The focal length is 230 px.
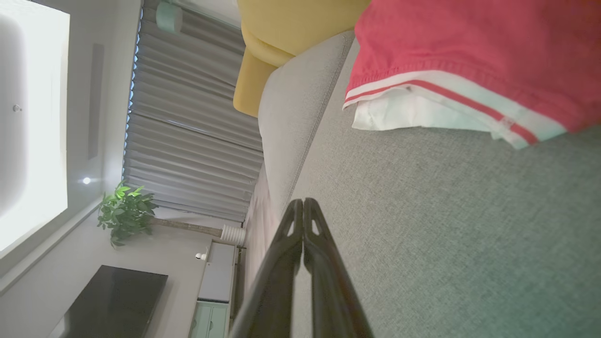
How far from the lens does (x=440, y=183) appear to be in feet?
0.468

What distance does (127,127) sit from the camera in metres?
3.286

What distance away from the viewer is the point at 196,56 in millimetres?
3067

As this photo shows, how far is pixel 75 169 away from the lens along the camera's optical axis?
9.561ft

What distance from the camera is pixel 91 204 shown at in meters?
3.414

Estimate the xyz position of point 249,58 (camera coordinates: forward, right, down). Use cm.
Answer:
(245.6, -55.4, -137.7)

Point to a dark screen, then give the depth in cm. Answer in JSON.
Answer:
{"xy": [112, 300], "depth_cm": 223.0}

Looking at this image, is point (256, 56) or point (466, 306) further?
point (256, 56)

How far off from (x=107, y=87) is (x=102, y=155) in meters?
0.995

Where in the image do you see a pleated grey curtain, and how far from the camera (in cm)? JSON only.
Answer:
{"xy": [188, 122], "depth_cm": 341.2}

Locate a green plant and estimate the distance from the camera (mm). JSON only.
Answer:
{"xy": [124, 211], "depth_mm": 2926}

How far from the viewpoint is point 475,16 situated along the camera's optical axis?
0.101m

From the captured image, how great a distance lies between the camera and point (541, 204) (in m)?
0.097

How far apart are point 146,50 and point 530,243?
3994mm

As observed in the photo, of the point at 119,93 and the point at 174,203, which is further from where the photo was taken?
the point at 174,203

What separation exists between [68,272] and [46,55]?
2.209 m

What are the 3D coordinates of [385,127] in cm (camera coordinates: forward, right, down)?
(18.8, 6.8, -4.9)

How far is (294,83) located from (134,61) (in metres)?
3.330

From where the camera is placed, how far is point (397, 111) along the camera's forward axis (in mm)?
174

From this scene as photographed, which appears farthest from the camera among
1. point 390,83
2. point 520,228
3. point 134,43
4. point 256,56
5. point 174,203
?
point 174,203
